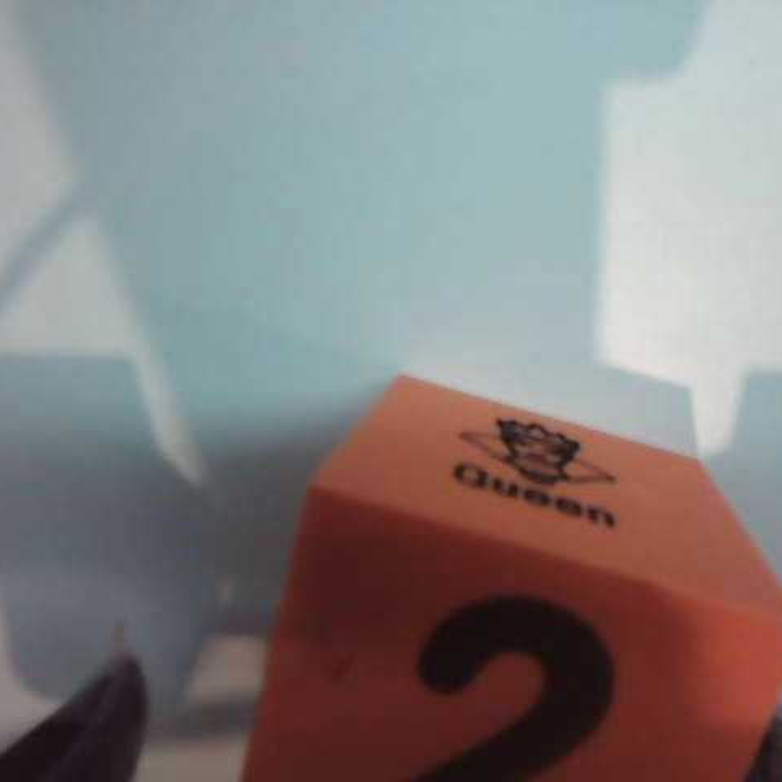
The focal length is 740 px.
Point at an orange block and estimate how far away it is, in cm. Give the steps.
Location: (530, 595)
Opposite edges: (290, 570), (781, 687)
Size in pixels = √((781 − 290)² + (687 − 570)²) = 505 px
True size ≈ 5.0 cm
Depth = focal length × true size / size in pixels = 740 × 5.0 / 505 = 7.3 cm
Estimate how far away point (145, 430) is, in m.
0.12
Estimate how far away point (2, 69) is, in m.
0.11
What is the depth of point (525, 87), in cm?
11.0
